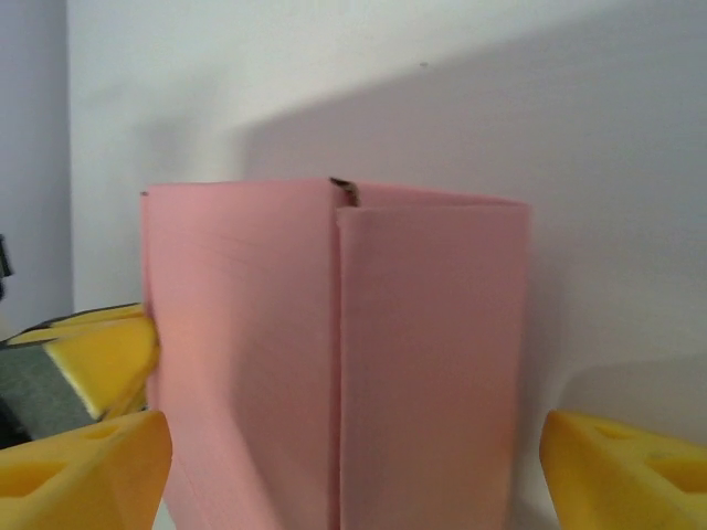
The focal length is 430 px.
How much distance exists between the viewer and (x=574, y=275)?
90 mm

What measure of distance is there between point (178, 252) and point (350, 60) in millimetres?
83

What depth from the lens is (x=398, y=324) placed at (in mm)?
69

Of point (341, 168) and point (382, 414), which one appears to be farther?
point (341, 168)

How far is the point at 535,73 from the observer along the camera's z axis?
0.306 ft

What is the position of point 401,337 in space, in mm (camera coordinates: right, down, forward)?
(7, 12, 70)

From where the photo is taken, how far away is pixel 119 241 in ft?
1.222

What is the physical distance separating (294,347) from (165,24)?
265 mm

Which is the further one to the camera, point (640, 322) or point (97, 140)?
point (97, 140)

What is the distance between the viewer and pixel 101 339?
0.167m

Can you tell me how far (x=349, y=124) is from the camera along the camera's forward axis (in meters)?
0.139

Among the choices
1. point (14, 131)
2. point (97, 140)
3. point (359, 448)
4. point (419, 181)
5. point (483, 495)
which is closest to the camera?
point (359, 448)

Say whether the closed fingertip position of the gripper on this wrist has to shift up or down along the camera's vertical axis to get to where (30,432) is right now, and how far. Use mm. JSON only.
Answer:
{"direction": "down", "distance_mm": 30}

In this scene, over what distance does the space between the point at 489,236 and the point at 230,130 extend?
0.531 feet

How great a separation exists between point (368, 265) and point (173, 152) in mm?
236

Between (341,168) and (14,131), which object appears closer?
(341,168)

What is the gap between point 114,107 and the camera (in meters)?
0.363

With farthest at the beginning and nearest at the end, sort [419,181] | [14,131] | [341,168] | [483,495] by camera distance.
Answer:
[14,131], [341,168], [419,181], [483,495]

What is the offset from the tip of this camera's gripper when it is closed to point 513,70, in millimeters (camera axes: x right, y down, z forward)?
(35, -80, 3)

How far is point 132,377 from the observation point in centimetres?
16.8

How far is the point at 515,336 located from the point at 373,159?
0.230 feet

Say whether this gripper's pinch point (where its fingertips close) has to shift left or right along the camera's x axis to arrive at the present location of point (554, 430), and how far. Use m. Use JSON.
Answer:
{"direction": "right", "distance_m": 0.041}

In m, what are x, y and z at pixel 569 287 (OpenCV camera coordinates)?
(0.045, 0.005, 0.091)

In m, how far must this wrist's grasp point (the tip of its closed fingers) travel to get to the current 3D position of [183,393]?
0.079

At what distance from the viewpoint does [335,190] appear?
6.5 centimetres

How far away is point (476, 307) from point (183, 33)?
0.793ft

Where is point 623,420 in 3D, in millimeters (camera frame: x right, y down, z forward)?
(53, 31, 84)
